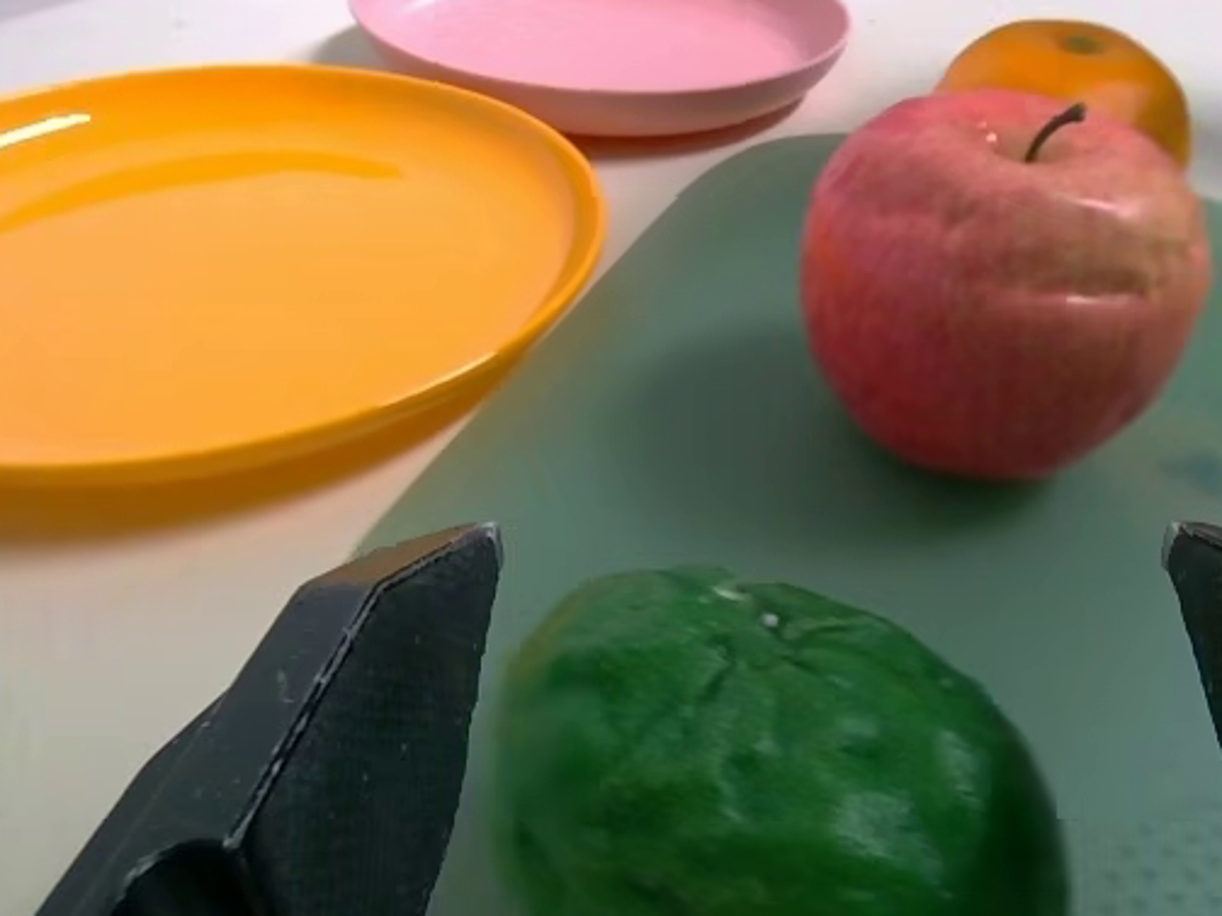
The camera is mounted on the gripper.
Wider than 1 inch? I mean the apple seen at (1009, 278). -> Yes.
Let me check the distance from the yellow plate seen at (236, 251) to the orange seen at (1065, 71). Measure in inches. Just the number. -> 9.2
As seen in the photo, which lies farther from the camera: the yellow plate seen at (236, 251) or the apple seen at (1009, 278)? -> yellow plate
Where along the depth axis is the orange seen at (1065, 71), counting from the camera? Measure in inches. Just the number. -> 10.1
